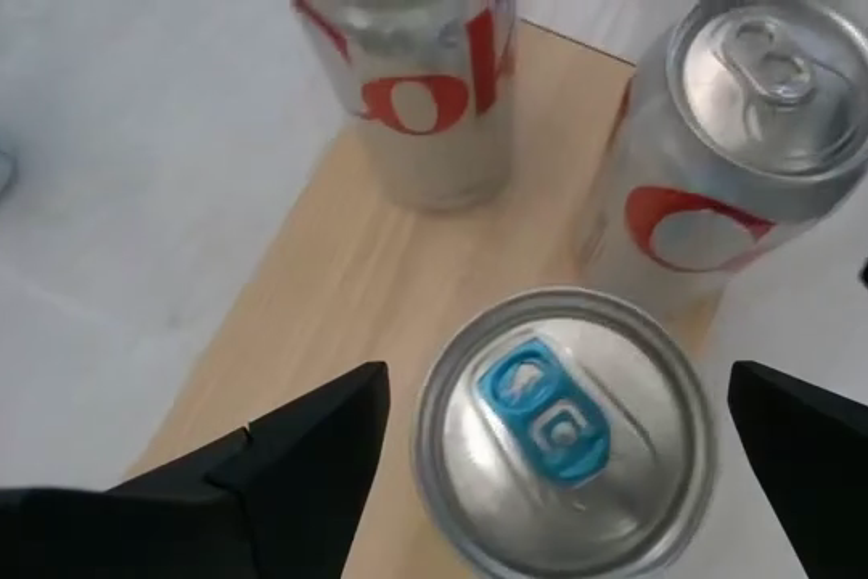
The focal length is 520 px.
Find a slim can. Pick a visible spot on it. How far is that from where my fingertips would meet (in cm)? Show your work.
Where the fingertips would meet: pixel (561, 385), depth ≈ 11.0 cm
Slim can: pixel (756, 114), depth ≈ 12.6 cm
Forward = object depth − fingertip depth = 12.6 − 11.0 = 1.6 cm
Right of the fingertips ≈ 4.9 cm
Down from the fingertips ≈ -6.3 cm
Distance = √(forward² + right² + down²) = √(1.6² + 4.9² + (-6.3)²) = 8.1 cm
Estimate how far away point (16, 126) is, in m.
0.30
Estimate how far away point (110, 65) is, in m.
0.31
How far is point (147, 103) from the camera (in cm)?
30.5
